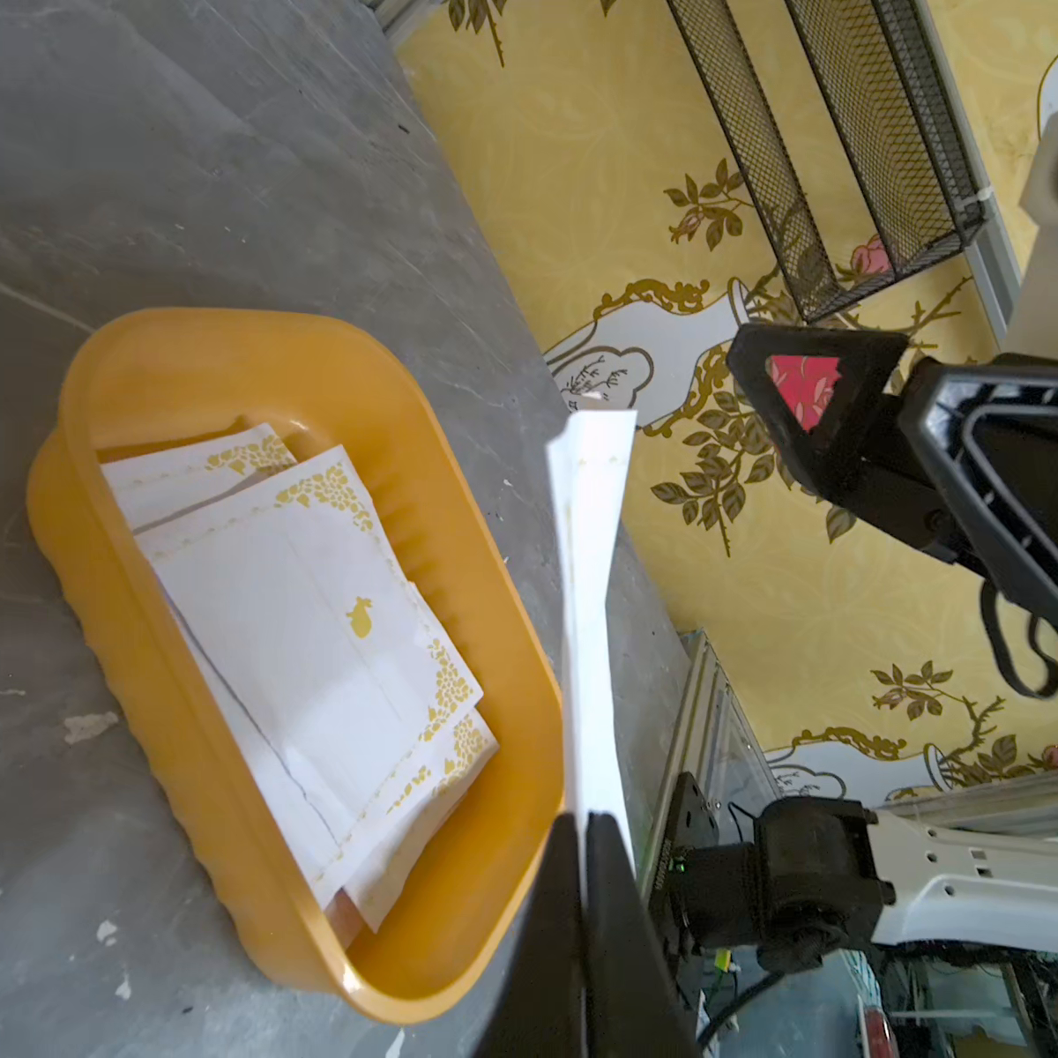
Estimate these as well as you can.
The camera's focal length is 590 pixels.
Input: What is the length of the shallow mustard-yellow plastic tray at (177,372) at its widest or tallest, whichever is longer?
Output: Probably 0.237 meters.
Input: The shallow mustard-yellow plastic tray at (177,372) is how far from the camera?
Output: About 0.212 meters.
